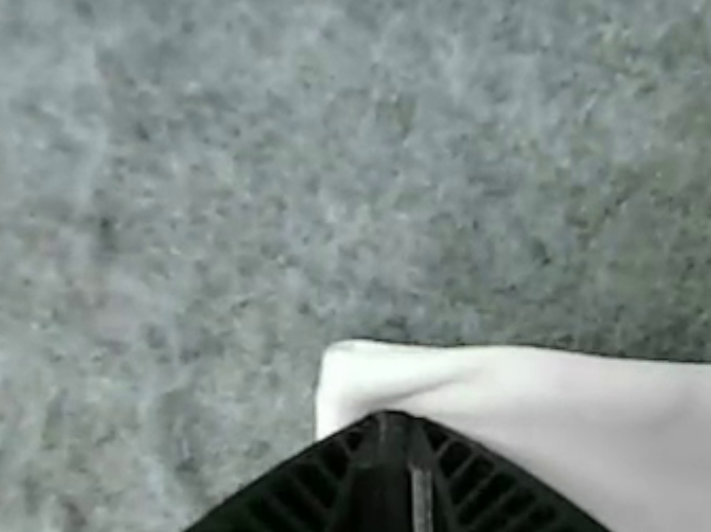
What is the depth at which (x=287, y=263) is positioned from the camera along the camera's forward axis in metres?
0.112

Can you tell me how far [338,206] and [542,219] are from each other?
0.077ft

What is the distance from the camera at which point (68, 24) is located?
0.106 meters

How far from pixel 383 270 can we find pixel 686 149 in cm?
3.7

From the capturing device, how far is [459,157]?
0.108 metres

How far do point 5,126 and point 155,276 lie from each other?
23 mm

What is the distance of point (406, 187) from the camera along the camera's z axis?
0.110 m

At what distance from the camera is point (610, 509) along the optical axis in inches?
4.67

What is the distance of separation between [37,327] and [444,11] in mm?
58

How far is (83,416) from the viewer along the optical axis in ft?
0.386

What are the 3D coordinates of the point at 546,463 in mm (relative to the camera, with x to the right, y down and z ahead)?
(24, 24, 118)

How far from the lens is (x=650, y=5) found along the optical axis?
10.3cm

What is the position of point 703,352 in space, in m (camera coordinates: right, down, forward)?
(0.042, 0.011, 0.115)

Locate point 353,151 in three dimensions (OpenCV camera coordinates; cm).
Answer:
(0.0, -1.3, 10.9)

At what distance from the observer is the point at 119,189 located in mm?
110

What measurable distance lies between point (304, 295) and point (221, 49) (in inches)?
1.14

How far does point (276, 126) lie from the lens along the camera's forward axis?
10.8 centimetres
